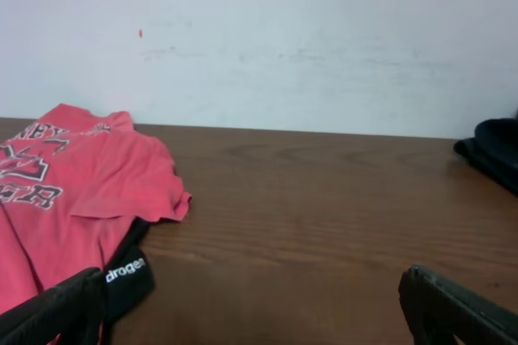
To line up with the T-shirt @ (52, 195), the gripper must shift left.
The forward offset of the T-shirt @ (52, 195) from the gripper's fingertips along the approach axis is 245 millimetres.
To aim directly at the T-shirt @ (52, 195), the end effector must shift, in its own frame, down.
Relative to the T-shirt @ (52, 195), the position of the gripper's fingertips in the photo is lower.
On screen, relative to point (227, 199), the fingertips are lower.
